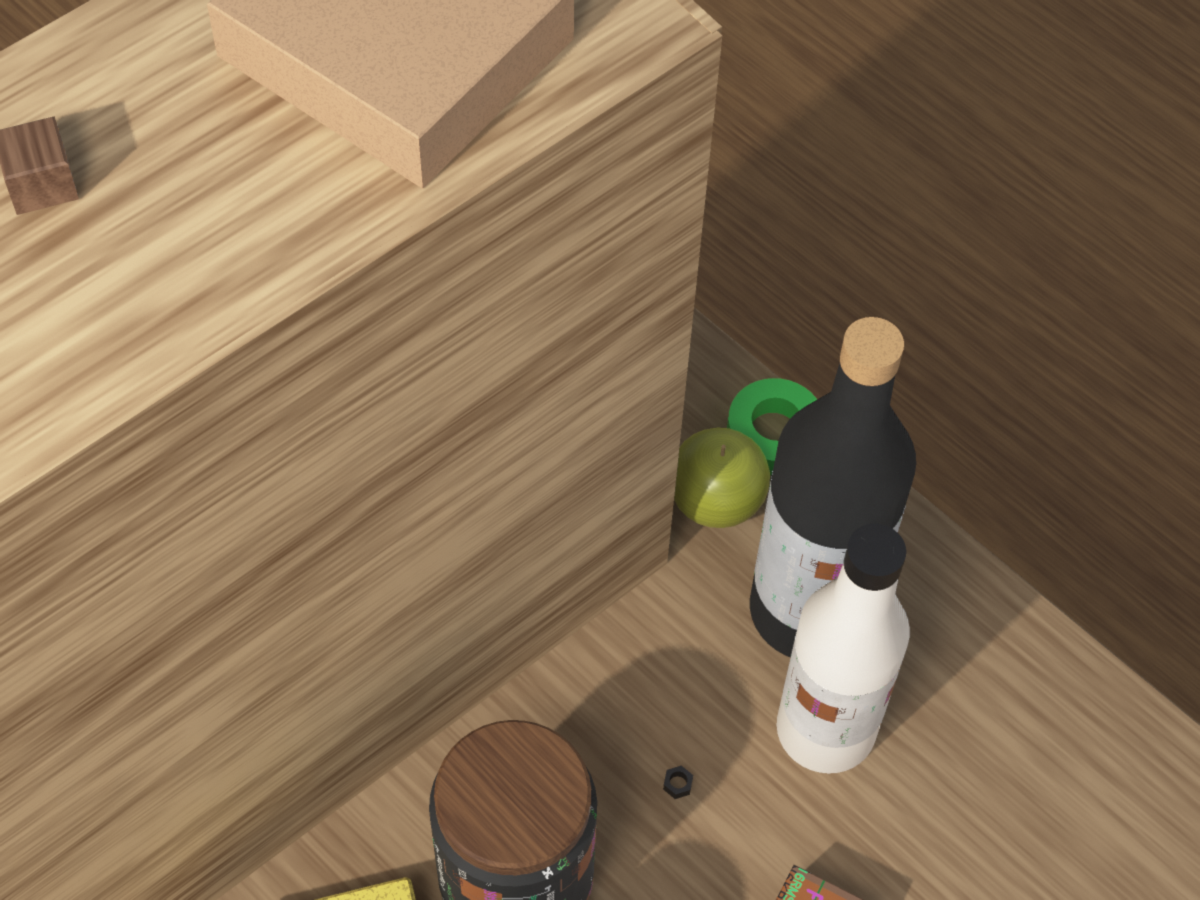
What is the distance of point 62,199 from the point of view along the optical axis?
878mm

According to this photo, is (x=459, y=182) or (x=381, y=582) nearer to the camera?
(x=459, y=182)

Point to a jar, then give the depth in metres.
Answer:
(514, 816), 1.141 metres

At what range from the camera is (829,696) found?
1.204 m

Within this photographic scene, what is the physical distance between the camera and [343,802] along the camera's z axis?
1278 millimetres

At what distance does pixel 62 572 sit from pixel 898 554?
434 millimetres

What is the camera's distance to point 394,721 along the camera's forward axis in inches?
48.86

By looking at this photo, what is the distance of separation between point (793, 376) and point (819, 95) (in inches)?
15.65

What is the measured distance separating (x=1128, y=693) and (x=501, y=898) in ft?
1.369

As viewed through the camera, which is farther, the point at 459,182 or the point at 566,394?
the point at 566,394

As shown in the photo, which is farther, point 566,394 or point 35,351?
point 566,394

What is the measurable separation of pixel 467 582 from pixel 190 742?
176 millimetres

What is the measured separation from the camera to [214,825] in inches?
46.11

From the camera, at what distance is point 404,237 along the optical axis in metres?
0.877

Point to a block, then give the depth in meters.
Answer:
(36, 166), 0.859 meters

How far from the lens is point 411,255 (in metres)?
0.888

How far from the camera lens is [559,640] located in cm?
133.0

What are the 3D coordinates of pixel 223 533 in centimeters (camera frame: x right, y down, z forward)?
(-16.3, 3.6, 94.7)

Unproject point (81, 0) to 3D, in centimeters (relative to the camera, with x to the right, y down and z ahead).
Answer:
(-63.0, -54.6, 266.1)
